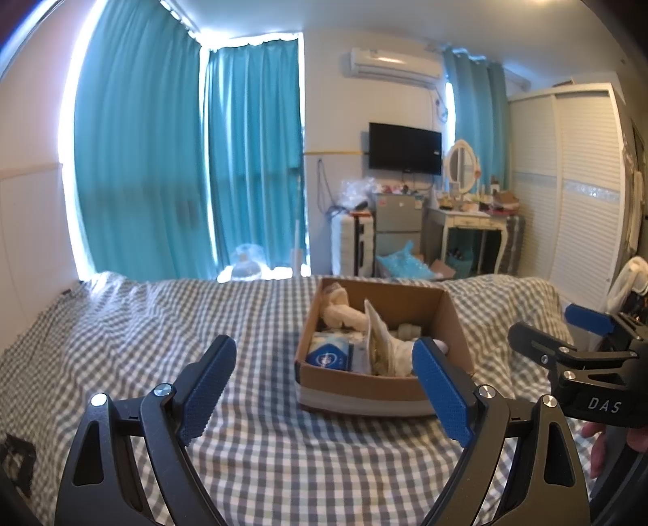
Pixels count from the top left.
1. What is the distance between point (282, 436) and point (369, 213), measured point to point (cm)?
174.7 cm
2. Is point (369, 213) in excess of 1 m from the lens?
yes
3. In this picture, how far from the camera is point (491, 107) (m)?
1.719 m
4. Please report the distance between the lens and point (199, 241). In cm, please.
194.2 cm
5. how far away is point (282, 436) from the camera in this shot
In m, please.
0.264 m
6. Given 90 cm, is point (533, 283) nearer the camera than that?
yes
